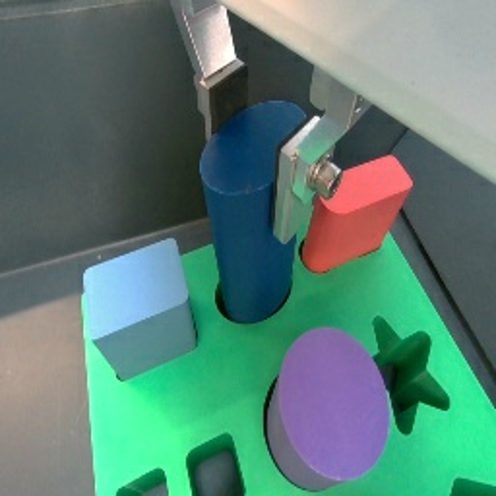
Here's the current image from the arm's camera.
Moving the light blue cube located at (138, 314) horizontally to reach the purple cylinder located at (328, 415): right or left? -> right
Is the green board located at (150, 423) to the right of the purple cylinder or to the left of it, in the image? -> left
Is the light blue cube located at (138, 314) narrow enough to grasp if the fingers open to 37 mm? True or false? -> false
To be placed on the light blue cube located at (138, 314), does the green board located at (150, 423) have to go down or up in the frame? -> up
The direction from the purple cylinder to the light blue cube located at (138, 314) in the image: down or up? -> up
